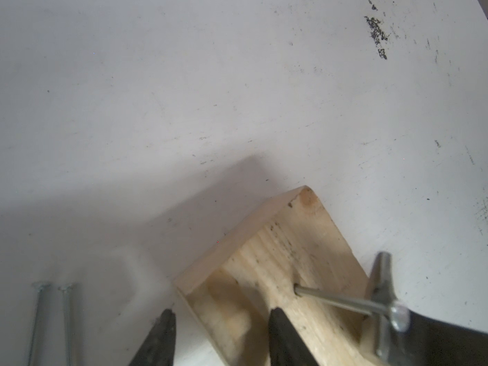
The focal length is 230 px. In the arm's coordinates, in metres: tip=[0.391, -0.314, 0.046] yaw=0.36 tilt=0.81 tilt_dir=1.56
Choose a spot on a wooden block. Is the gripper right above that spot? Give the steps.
Wooden block: at (287, 246)
Where the gripper would land: (220, 319)
Gap right in the picture: about 0.030 m
Gap up in the picture: about 0.027 m
Picture right, in the arm's axes = (cos(yaw), sin(yaw)) = (cos(0.36), sin(0.36)) = (0.936, 0.352)
Picture up, in the arm's axes = (-sin(yaw), cos(yaw)) = (-0.352, 0.936)
Move = gap right * picture right + gap up * picture up = 0.030 * (0.936, 0.352) + 0.027 * (-0.352, 0.936) = (0.019, 0.036) m
Goal = tip + move = (0.391, -0.314) + (0.019, 0.036) = (0.410, -0.278) m
Length of the move = sqrt(0.019^2 + 0.036^2) = 0.041 m
Lined up (within 0.02 m)? 0.041 >= 0.02, so no
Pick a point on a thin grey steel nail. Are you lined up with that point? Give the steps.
Thin grey steel nail: at (42, 284)
Where the gripper would land: (220, 319)
Gap right in the picture: about -0.072 m
Gap up in the picture: about 0.011 m
Picture right, in the arm's axes = (cos(yaw), sin(yaw)) = (cos(0.36), sin(0.36)) = (0.936, 0.352)
Picture up, in the arm's axes = (-sin(yaw), cos(yaw)) = (-0.352, 0.936)
Move = gap right * picture right + gap up * picture up = -0.072 * (0.936, 0.352) + 0.011 * (-0.352, 0.936) = (-0.071, -0.015) m
Goal = tip + move = (0.391, -0.314) + (-0.071, -0.015) = (0.320, -0.329) m
Length of the move = sqrt((-0.071)^2 + (-0.015)^2) = 0.073 m
Lined up (within 0.02 m)? 0.073 >= 0.02, so no
